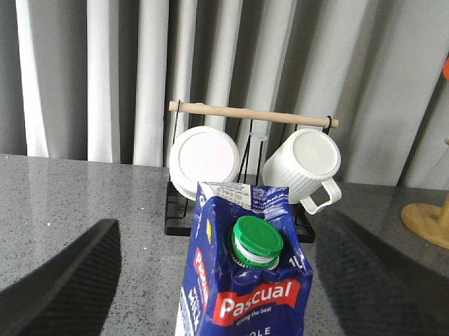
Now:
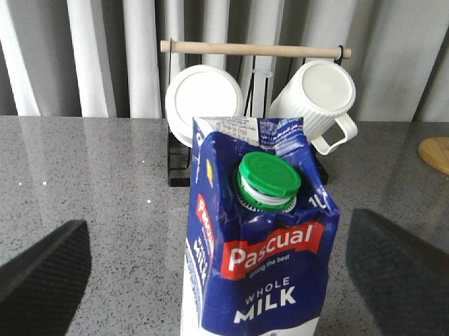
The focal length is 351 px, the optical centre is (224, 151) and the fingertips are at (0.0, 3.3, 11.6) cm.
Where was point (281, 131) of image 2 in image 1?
[270, 198]
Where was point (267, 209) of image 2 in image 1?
[254, 266]
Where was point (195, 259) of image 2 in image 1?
[189, 307]
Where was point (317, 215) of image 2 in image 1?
[295, 273]
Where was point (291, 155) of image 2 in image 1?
[277, 220]
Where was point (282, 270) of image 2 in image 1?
[264, 321]
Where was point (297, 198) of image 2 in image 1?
[280, 258]
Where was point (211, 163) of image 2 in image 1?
[211, 223]
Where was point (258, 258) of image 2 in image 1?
[244, 308]
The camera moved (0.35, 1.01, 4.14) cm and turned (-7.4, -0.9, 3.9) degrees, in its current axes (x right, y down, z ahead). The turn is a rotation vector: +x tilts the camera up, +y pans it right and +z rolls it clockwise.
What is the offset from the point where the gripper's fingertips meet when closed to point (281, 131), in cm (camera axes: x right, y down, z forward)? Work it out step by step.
In image 1: (270, 198)
Lens distortion: small
Without the rotation = (270, 198) rotated by (7.4, 0.9, -3.9) degrees = (277, 149)
Disparity in y = 149 - 131 = 18 px
Pixels from centre = 149 - 151 = -2 px
Depth = (focal length * move down - pixels from centre * move ahead) / disparity = (351 * 1.01 - (-2) * 4.14) / 18 = (354.51 - (-8.28)) / 18 = 362.79 / 18 = 20.2 cm
Right of the camera = (x - centre x) * depth / focal length = (281 - 224) * 20.2 / 351 = 3.3 cm
Down from the camera = (y - centre y) * depth / focal length = (131 - 151) * 20.2 / 351 = -1.2 cm
From the fingertips = (right, down, depth) - fingertips = (3.3, -1.2, 20.2) - (0.0, 3.3, 11.6) = (3.3, -4.5, 8.6) cm
Is that point where the fingertips would close? no
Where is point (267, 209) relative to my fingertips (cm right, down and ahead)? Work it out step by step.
In image 1: (254, 266)
Lens distortion: small
Without the rotation = (254, 266) rotated by (7.4, 0.9, -3.9) degrees = (265, 215)
Disparity in y = 215 - 209 = 6 px, too small to triangulate
Estimated depth ~ 16.4 cm
Right of the camera = (x - centre x) * depth / focal length = (267 - 224) * 16.4 / 351 = 2.0 cm
Down from the camera = (y - centre y) * depth / focal length = (209 - 151) * 16.4 / 351 = 2.7 cm
From the fingertips = (right, down, depth) - fingertips = (2.0, 2.7, 16.4) - (0.0, 3.3, 11.6) = (2.0, -0.6, 4.8) cm
Is that point where the fingertips would close? no
